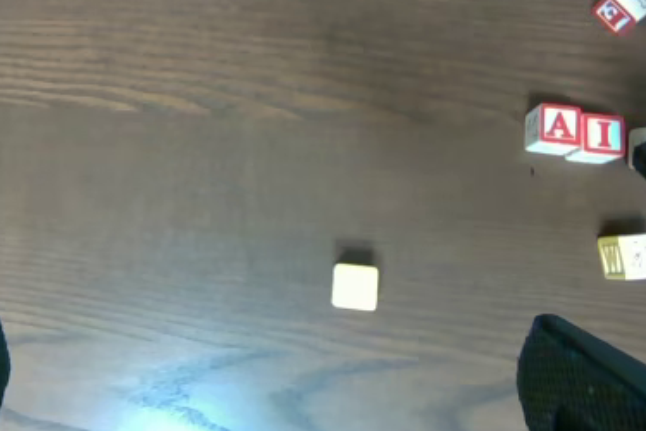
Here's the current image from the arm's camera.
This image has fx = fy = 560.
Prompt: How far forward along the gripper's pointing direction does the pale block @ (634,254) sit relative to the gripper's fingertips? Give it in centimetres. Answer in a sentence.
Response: Only counting the approach direction, the pale block @ (634,254) is forward of the fingertip plane by 24.0 cm.

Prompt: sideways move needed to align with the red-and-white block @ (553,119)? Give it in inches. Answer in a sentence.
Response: I need to move sideways to line up with the red-and-white block @ (553,119), and the move is 8.5 in to the right.

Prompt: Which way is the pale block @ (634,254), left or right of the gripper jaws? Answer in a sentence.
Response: From the hand's current position, the pale block @ (634,254) is to the right.

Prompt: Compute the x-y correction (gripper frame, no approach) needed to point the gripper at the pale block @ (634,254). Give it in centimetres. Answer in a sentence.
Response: The in-plane displacement from the gripper axis to the pale block @ (634,254) amounts to 26.0 cm to the right and 16.5 cm down.

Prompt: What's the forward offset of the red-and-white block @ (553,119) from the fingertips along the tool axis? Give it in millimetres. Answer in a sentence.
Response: The gripper's remaining advance to be level with the red-and-white block @ (553,119) is 303 mm.

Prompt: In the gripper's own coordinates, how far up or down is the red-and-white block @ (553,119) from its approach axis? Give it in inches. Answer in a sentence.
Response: For the arm to point straight at the red-and-white block @ (553,119), its up/down shift in gripper coordinates is 3.6 in down.

